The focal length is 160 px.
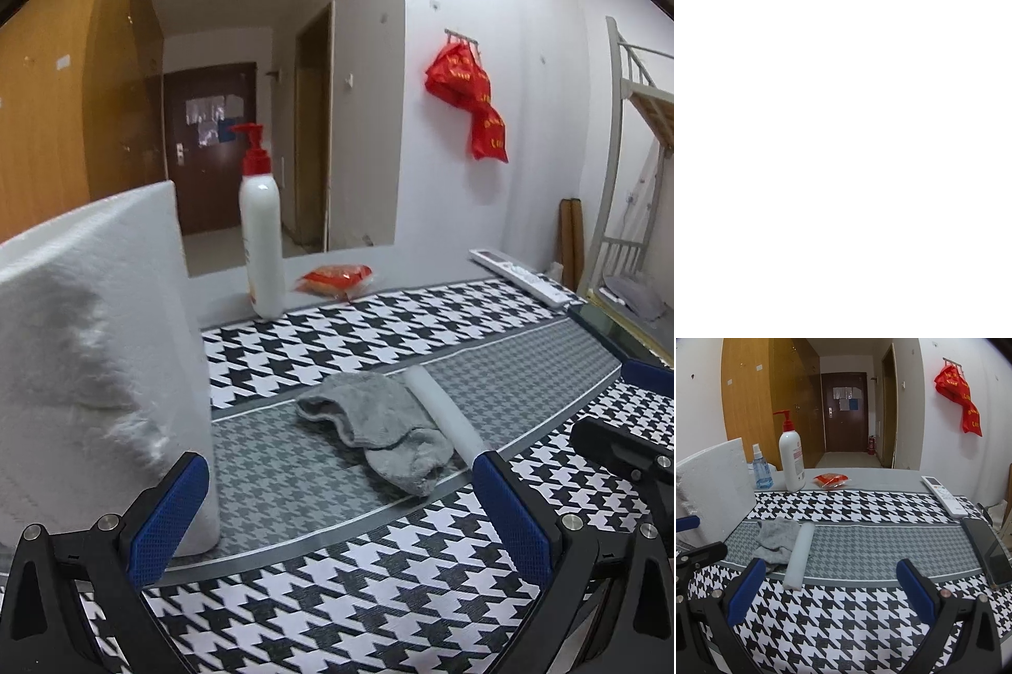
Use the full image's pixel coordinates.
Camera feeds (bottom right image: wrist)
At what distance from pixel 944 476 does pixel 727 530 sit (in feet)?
5.087

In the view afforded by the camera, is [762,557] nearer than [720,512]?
Yes

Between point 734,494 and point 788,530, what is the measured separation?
0.136 m

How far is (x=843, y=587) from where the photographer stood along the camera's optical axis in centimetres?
16.8

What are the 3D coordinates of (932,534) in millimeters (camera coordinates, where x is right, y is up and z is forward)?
(152, -47, 240)

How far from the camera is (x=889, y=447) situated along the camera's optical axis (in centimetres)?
256.6

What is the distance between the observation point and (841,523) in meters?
0.270

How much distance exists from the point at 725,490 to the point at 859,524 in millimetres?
248

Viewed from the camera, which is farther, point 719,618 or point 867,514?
point 867,514

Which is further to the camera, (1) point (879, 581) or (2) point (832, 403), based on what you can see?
(2) point (832, 403)

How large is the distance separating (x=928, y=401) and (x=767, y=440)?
4.671 feet

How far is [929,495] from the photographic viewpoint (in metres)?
0.355

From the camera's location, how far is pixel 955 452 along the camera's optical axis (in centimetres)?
109.1

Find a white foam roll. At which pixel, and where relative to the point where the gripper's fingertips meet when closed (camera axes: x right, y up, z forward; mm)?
(800, 556), offset (-45, -22, 63)

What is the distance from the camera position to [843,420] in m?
3.331

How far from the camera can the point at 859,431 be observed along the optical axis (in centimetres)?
346.0

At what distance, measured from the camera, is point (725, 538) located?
0.737 feet

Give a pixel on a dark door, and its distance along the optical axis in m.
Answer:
[844, 413], 3.239 m

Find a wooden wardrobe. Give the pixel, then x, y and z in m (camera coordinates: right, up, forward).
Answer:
(747,390), at (-0.845, 1.097, 0.962)

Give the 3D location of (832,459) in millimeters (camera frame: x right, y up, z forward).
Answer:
(-235, 985, 3224)
